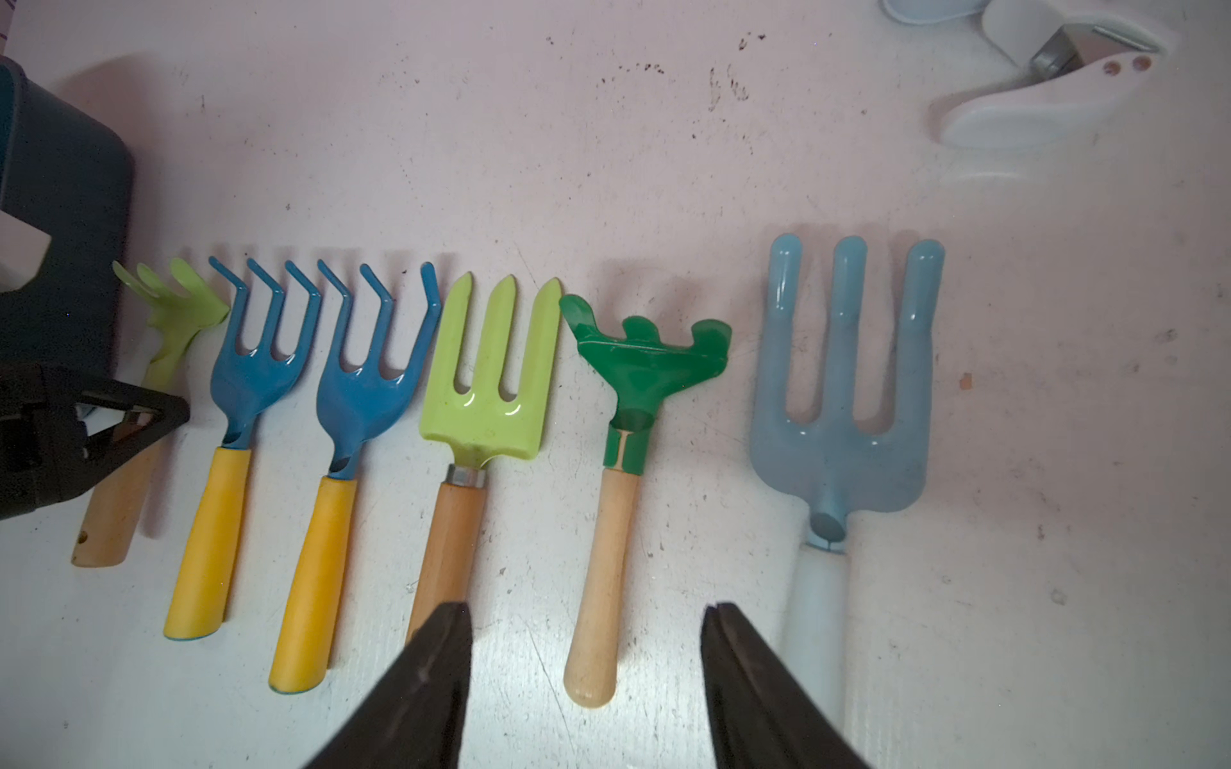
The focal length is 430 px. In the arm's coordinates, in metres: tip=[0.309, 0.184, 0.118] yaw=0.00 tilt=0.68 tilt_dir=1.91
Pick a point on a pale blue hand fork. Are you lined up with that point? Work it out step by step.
Pale blue hand fork: pixel (844, 468)
Spot straight below the gripper: (662, 545)
Gap right in the image ~ 0.075 m
Gap up in the image ~ 0.033 m
Image right, in the arm's axes = (cos(yaw), sin(yaw)) = (cos(0.00), sin(0.00)) = (1.000, 0.000)
Image up, in the arm's axes = (-sin(yaw), cos(yaw)) = (0.000, 1.000)
Move = gap right * image right + gap up * image up = 0.075 * (1.000, 0.000) + 0.033 * (0.000, 1.000) = (0.075, 0.033) m
Goal = tip + move = (0.309, 0.184) + (0.075, 0.033) = (0.384, 0.217) m
Distance to move = sqrt(0.075**2 + 0.033**2) = 0.082 m
Lined up (within 0.02 m)? 0.082 >= 0.02, so no
